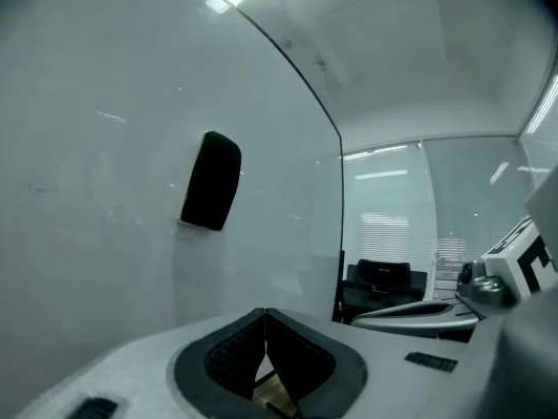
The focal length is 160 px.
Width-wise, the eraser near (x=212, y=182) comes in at 5.2 cm.
